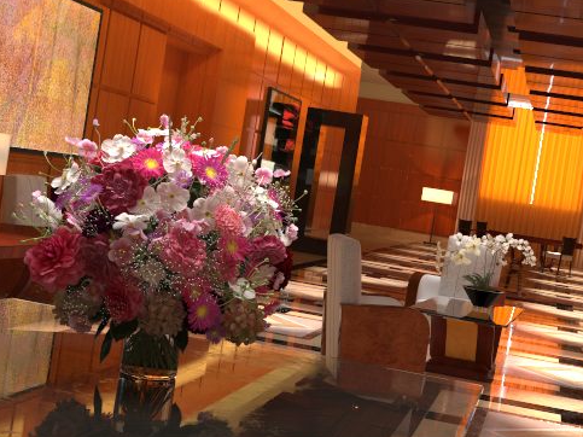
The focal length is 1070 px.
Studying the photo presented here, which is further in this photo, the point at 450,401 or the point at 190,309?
the point at 450,401

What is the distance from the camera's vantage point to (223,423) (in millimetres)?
2327

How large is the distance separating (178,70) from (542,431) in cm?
856

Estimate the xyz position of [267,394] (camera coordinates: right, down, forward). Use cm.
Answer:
(-6, 44, 269)

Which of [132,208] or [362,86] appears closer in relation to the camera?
[132,208]

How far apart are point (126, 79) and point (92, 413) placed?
30.7 ft

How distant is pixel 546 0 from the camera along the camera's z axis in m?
9.91

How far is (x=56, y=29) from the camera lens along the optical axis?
9.57 metres

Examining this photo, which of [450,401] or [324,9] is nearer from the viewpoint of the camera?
[450,401]

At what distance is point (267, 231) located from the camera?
289 cm

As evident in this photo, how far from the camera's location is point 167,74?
13419 millimetres

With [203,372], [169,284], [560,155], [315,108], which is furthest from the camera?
[560,155]

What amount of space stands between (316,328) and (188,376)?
6.62 meters

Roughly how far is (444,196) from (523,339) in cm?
1774

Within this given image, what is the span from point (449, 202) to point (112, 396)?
86.8 feet

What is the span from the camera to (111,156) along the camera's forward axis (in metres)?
2.66

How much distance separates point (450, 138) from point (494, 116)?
5.45m

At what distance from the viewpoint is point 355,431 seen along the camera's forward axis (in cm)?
242

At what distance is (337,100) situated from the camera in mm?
21428

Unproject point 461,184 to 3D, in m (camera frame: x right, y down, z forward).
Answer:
(4.67, -0.94, 29.11)

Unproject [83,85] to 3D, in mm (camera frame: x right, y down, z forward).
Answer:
(-1958, -1263, 10270)

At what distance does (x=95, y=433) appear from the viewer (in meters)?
2.10

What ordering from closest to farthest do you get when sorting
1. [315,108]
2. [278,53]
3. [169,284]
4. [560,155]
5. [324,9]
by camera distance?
[169,284] → [324,9] → [278,53] → [315,108] → [560,155]
